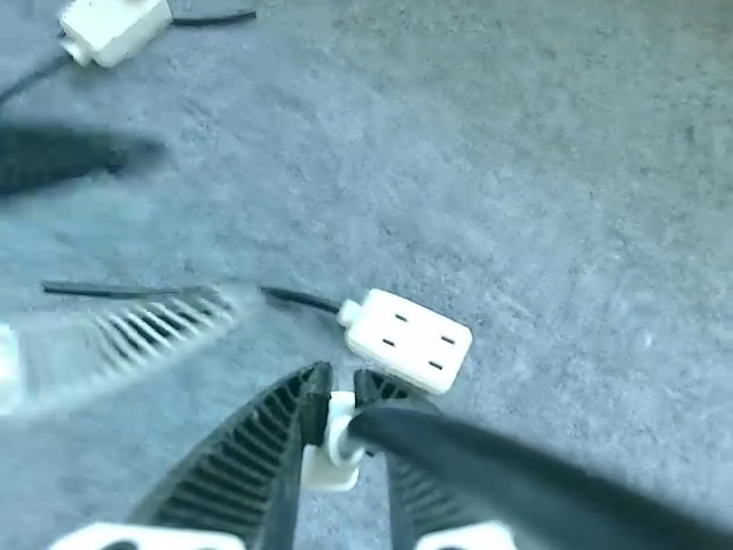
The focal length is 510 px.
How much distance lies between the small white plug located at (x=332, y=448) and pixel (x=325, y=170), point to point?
0.174 meters
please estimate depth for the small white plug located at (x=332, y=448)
0.116 meters
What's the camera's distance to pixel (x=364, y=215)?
0.255 meters
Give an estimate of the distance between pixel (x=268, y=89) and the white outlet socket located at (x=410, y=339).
0.156 meters
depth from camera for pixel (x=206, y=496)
0.082 meters
